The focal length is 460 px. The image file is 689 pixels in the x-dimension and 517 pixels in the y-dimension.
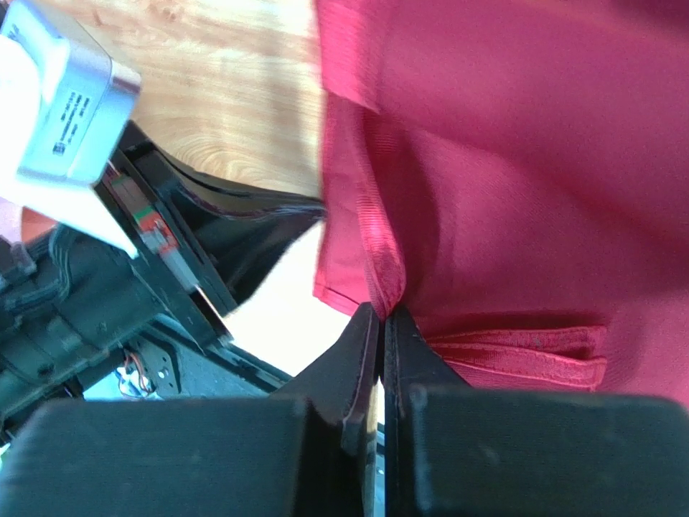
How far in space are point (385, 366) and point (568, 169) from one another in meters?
0.142

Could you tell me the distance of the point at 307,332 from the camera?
0.363 m

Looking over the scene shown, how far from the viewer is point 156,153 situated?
0.195 metres

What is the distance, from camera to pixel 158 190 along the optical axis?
7.14 inches

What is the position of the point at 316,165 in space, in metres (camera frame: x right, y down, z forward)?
(-0.016, -0.055, 0.278)

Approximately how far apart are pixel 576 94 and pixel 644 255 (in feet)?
0.252

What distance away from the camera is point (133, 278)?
19.8 cm

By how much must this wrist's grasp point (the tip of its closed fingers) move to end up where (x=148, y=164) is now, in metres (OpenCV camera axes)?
(-0.088, -0.054, 0.039)

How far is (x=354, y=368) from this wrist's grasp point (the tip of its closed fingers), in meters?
0.059

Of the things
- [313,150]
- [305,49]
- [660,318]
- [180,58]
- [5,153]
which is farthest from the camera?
[180,58]

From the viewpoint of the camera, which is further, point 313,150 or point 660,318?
point 313,150

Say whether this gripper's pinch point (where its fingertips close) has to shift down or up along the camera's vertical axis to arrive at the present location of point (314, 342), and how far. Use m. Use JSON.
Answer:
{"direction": "down", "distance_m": 0.049}

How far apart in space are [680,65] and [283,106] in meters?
0.195

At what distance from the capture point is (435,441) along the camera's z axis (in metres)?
0.032

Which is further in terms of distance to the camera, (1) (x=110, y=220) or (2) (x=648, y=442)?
(1) (x=110, y=220)

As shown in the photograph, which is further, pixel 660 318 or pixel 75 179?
pixel 660 318

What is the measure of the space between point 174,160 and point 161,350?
1.113 ft

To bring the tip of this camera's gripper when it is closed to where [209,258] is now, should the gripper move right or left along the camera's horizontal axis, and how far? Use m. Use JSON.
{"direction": "left", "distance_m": 0.075}

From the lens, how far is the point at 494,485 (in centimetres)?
2.9

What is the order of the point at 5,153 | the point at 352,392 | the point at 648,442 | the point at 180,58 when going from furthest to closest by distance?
the point at 180,58, the point at 5,153, the point at 352,392, the point at 648,442

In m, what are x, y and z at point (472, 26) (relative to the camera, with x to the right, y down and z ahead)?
(0.053, -0.096, 0.186)

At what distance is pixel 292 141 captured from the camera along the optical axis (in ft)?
0.915

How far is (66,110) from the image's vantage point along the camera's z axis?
0.137 metres

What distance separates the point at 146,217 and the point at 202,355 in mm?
326

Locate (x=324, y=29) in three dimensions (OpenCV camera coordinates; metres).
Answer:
(-0.009, -0.113, 0.227)

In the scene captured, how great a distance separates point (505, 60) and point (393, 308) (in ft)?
0.388

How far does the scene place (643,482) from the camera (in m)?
0.028
